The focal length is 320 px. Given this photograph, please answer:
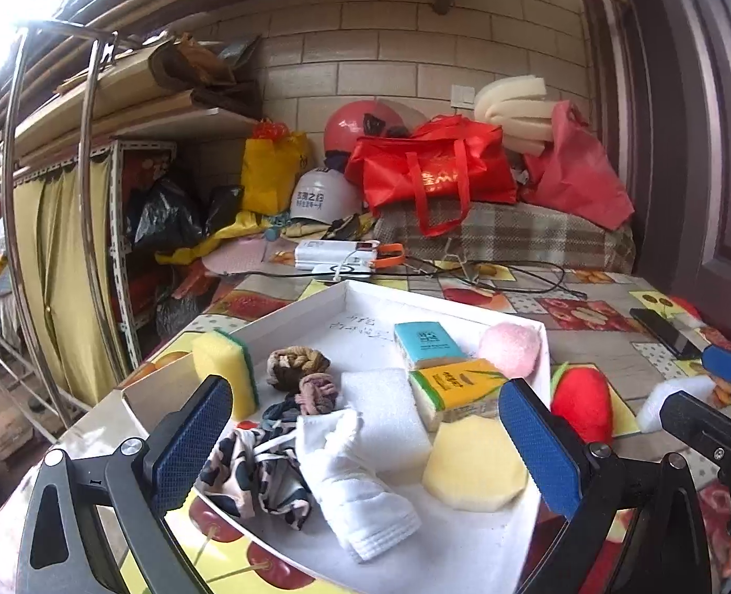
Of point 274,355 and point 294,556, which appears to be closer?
point 294,556

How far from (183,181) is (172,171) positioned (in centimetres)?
6.0

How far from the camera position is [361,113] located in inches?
30.60

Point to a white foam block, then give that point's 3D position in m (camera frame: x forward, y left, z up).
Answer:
(385, 411), at (0.207, -0.014, -0.077)

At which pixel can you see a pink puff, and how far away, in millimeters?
(511, 349), 259 millimeters

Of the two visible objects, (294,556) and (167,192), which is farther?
(167,192)

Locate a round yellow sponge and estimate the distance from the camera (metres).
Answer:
[474,469], 0.156 metres

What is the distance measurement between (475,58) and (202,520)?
50.46 inches

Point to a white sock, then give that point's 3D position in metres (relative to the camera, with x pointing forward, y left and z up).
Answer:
[354,479], at (0.133, 0.005, -0.085)

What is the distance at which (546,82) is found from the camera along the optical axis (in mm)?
835

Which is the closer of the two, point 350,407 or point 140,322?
point 350,407

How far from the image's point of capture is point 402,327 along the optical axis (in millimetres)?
313

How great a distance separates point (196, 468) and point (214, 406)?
24 mm

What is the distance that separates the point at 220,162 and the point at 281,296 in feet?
2.80

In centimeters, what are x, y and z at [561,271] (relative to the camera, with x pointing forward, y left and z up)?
(60.1, -42.1, 5.5)

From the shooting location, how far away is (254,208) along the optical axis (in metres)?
0.87

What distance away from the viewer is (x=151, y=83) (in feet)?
1.50

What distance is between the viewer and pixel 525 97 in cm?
65.3

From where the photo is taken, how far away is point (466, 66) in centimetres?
86.2

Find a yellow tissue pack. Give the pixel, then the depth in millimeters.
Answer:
(458, 385), 222 millimeters

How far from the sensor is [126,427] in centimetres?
18.1

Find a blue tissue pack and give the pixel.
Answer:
(427, 338)

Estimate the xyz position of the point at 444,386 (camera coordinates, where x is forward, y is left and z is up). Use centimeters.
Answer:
(22.2, -5.7, -6.4)
